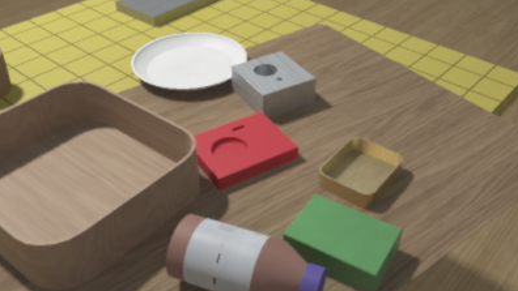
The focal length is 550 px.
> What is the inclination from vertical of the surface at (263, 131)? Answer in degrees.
around 90°
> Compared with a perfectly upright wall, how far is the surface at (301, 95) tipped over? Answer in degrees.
around 0°
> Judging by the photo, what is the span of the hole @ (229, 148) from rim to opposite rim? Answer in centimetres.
around 3.8 cm
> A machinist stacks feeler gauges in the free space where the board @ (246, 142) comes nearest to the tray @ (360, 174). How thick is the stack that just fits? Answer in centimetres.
around 3.7 cm
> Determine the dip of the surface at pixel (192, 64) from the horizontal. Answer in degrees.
around 0°
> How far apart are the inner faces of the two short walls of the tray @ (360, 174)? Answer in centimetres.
around 7.2 cm
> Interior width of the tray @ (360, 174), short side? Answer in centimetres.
around 5.8 cm
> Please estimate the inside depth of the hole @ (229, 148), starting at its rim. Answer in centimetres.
around 0.6 cm
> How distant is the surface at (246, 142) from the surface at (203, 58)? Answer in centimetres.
around 21.2 cm
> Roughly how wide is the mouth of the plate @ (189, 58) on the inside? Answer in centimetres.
around 14.3 cm
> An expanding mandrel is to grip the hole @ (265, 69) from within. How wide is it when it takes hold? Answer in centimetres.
around 2.9 cm
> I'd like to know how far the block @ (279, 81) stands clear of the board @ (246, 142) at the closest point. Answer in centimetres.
around 0.5 cm
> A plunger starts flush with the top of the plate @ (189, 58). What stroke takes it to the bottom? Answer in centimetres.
around 1.2 cm
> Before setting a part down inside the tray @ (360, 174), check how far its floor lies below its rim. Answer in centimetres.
around 1.6 cm
